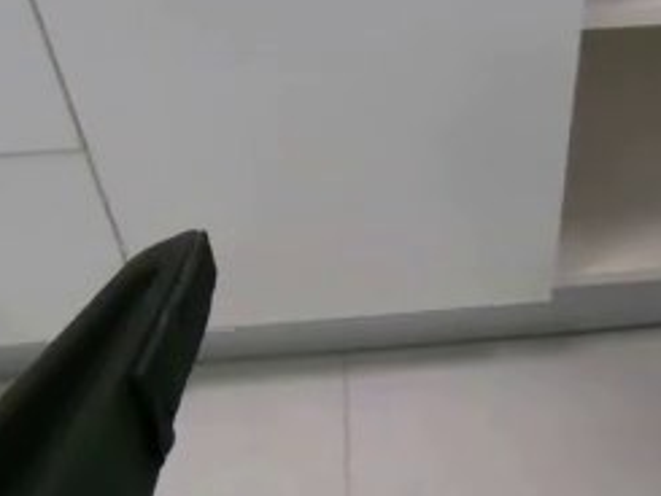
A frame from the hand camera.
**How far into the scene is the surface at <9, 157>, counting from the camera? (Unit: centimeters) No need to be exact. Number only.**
73

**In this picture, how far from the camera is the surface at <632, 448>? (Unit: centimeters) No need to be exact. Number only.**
81

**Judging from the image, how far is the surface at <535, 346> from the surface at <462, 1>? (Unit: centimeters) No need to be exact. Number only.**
42

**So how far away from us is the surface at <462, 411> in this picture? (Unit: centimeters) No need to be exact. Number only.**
87

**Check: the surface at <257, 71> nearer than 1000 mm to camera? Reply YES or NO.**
YES

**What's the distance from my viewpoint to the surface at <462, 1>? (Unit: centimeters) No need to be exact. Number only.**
64

